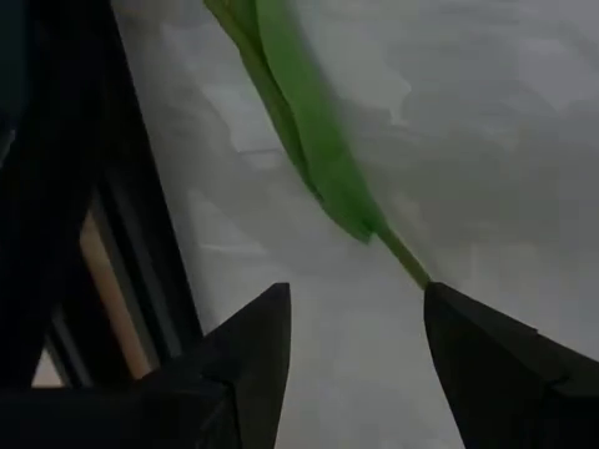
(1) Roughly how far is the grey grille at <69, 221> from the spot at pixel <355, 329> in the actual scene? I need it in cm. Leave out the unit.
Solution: No grey grille visible.
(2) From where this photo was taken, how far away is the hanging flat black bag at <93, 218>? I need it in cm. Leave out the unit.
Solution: No hanging flat black bag in this image.
(3) Give the pixel coordinates of a green stem.
Solution: <313, 137>
